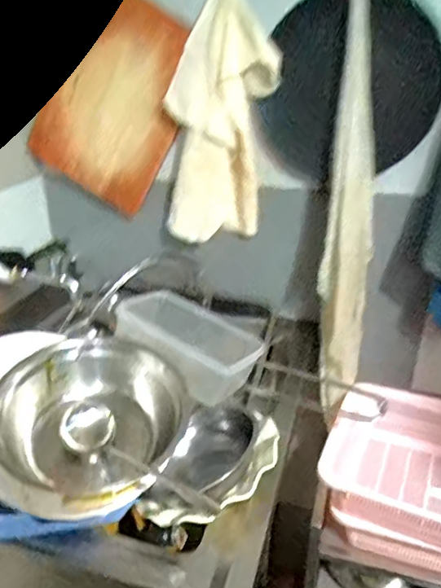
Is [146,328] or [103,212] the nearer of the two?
[146,328]

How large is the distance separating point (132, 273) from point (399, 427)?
1.972ft

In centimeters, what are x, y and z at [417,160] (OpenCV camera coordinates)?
(35.0, -23.8, 92.7)

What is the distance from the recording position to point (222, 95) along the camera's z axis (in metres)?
0.880

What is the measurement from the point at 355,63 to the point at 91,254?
0.630 metres

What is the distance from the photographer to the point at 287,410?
33.58 inches

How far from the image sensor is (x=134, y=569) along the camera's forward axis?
1.885ft

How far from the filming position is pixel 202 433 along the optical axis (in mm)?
732

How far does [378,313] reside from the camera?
1039mm

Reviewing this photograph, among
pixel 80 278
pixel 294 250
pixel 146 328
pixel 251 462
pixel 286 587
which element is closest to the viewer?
pixel 251 462

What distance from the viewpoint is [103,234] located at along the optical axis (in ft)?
3.528

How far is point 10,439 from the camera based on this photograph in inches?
23.99

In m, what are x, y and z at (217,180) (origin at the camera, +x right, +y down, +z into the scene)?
(-0.006, -0.210, 0.950)

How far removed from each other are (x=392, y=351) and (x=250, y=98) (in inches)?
23.12

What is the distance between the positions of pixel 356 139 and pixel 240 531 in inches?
24.14

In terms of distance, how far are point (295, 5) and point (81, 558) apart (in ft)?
2.808

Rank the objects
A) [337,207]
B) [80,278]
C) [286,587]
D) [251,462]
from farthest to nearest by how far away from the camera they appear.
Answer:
[286,587] > [80,278] > [337,207] > [251,462]

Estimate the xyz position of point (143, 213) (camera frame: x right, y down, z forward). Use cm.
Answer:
(-15.8, -16.3, 104.1)

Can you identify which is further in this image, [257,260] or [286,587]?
[286,587]

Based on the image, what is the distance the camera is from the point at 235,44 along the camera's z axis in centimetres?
83.7

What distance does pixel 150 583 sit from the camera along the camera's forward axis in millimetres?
559

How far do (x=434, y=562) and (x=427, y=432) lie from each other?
0.227 metres

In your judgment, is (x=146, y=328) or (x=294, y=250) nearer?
(x=146, y=328)
